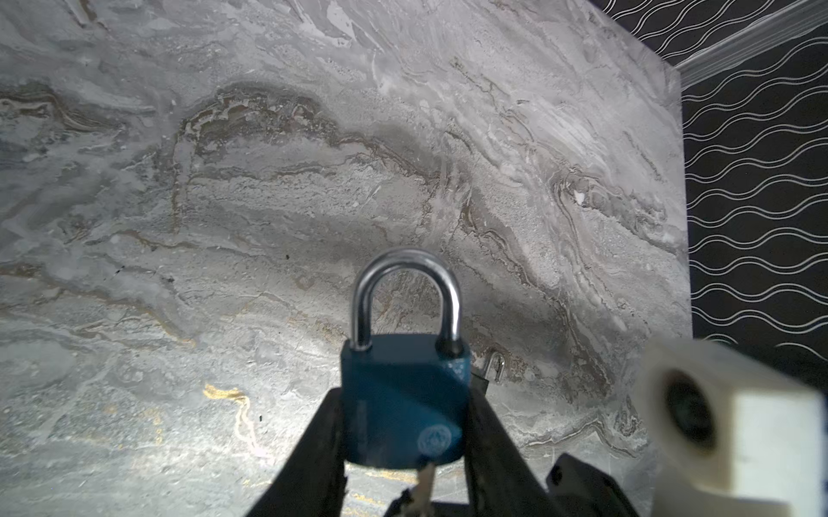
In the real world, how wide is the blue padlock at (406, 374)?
About 36 millimetres.
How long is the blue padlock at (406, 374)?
About 58 millimetres.
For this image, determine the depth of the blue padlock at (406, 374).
About 79 millimetres.
